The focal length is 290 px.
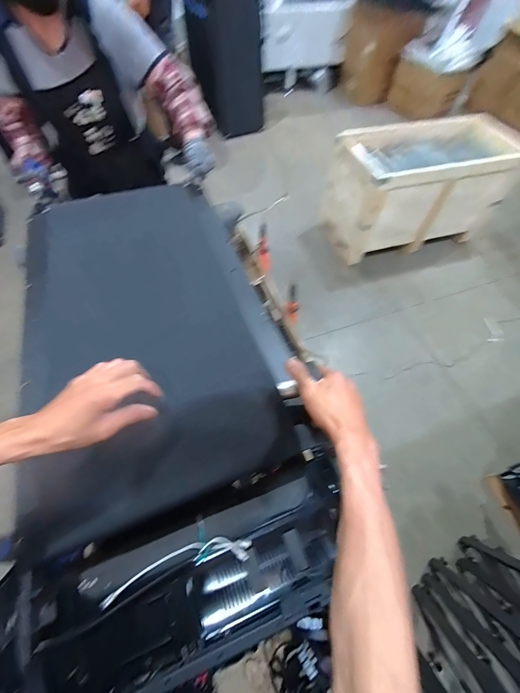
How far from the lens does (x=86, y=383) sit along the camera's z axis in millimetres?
361

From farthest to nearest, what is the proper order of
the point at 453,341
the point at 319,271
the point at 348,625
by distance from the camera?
1. the point at 319,271
2. the point at 453,341
3. the point at 348,625

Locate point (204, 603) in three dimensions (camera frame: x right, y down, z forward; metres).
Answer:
(-0.077, 0.358, 0.402)

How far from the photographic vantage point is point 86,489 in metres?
0.421

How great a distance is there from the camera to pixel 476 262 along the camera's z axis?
203.4 cm

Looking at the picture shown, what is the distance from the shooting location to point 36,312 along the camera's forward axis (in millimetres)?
870

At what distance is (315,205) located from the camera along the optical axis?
2135 mm

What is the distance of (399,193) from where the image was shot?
1.696m

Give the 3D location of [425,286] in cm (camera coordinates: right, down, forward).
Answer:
(112.2, -40.5, 196.0)

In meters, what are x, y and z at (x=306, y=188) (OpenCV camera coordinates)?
(0.346, -1.168, 2.134)

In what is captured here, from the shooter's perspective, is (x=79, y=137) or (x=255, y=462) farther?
(x=79, y=137)

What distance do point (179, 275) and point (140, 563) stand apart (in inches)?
31.46

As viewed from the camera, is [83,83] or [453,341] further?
[453,341]

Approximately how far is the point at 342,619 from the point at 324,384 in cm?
24.9

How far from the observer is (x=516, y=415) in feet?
5.200

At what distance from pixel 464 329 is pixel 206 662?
2.009 m

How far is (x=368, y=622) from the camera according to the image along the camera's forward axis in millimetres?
247

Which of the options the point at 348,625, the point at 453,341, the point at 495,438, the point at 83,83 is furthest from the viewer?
the point at 453,341

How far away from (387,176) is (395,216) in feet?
1.097

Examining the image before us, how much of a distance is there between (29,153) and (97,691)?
134.8cm

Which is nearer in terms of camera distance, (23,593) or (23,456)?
(23,456)

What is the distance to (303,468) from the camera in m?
0.523
